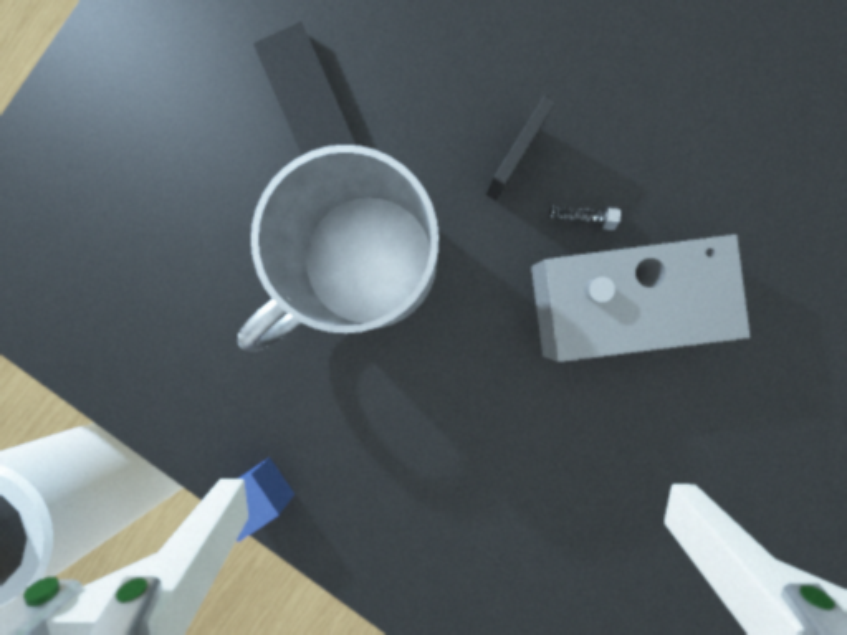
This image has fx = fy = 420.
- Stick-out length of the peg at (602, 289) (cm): 0.8
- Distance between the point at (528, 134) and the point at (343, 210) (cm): 11.6
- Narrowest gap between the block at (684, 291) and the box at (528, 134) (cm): 4.6
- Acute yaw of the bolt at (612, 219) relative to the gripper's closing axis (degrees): 6
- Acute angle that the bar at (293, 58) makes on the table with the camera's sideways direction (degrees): 66
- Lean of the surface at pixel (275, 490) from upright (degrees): 0
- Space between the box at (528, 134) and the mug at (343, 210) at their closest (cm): 4.2
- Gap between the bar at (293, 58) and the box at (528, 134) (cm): 8.2
